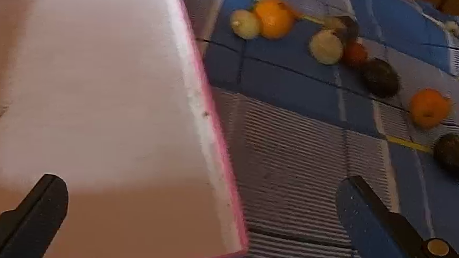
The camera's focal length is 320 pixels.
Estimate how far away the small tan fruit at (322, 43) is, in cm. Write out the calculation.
Physical size ≈ 3.4 cm
Opposite edges: (315, 33), (336, 62)
Size in the image = √((336 - 315)² + (62 - 33)²) = 36 px
Distance = focal length · physical size / size in the image = 320 · 3.4 / 36 = 30.2 cm
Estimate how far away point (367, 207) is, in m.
0.08
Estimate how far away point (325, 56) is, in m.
0.30
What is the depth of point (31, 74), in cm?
22.2
